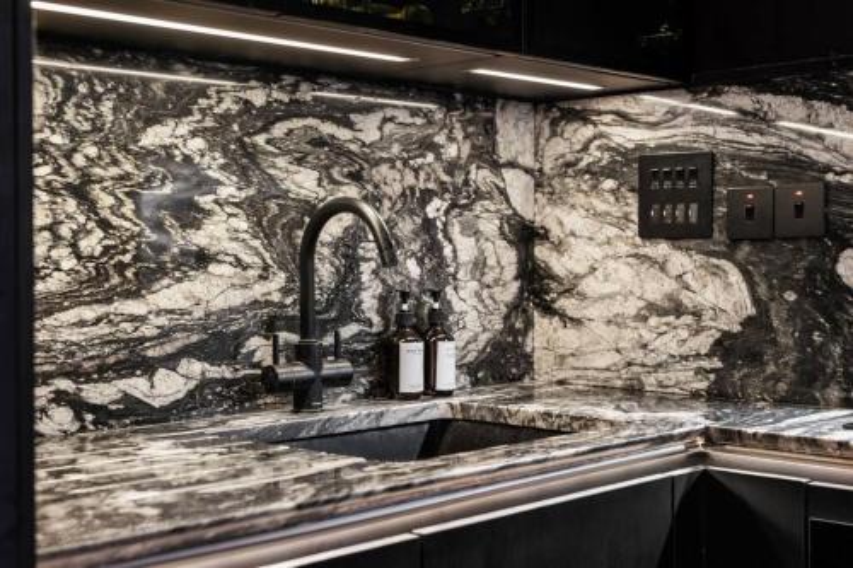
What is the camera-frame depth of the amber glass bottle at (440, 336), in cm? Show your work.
Edges: (438, 290), (438, 394)
Actual size across the line of sight ≈ 21.1 cm
Size in pixels = 394 - 290 = 104 px
Focal length ≈ 1160 px
Distance = focal length * actual size / size in pixels = 1160 * 21.1 / 104 = 235.3 cm
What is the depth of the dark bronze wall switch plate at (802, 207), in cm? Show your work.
Edges: (799, 182), (799, 238)
Actual size across the line of sight ≈ 10.9 cm
Size in pixels = 238 - 182 = 56 px
Distance = focal length * actual size / size in pixels = 1160 * 10.9 / 56 = 225.8 cm
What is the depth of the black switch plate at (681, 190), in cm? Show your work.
Edges: (676, 152), (676, 239)
Actual size across the line of sight ≈ 18.5 cm
Size in pixels = 239 - 152 = 87 px
Distance = focal length * actual size / size in pixels = 1160 * 18.5 / 87 = 246.7 cm
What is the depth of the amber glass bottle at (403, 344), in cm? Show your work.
Edges: (406, 291), (405, 398)
Actual size across the line of sight ≈ 21.2 cm
Size in pixels = sqrt((406 - 405)^2 + (398 - 291)^2) = 107 px
Distance = focal length * actual size / size in pixels = 1160 * 21.2 / 107 = 229.8 cm
